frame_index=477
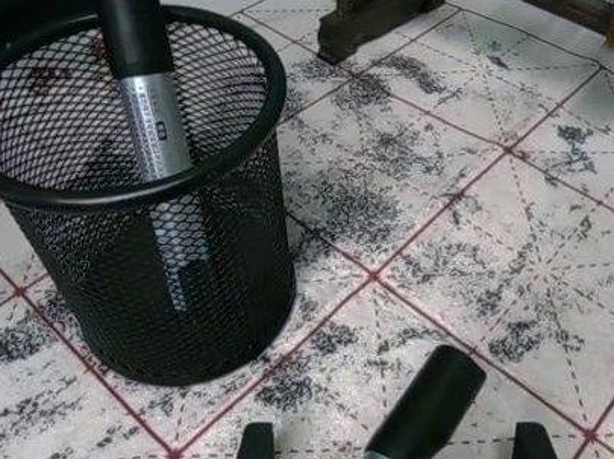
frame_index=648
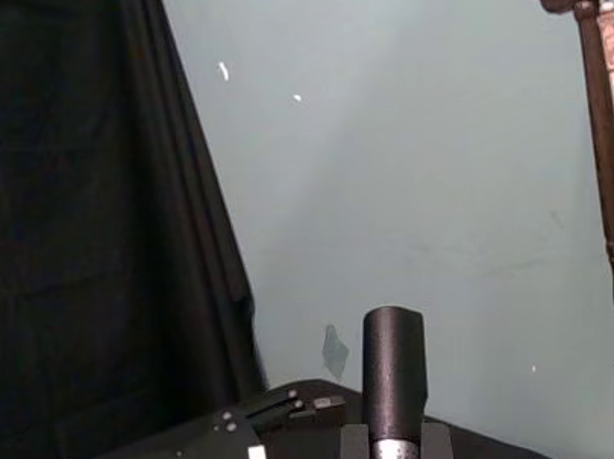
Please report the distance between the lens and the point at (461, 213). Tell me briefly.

It's 20.3in away.

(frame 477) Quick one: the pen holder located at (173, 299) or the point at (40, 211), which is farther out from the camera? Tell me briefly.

The pen holder located at (173, 299) is further.

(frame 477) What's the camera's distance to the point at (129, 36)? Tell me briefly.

The camera is 7.2in from the point at (129, 36).

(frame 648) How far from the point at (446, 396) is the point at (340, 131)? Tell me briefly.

Just about 11.6in.

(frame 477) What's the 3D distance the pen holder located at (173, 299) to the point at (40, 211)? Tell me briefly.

Around 1.9in.

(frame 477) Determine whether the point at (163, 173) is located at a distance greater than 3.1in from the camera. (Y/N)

Y.

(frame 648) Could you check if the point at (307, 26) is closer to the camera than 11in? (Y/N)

N.

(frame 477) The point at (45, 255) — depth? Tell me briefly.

6.7in.

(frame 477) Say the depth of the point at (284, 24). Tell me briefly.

About 14.5in.

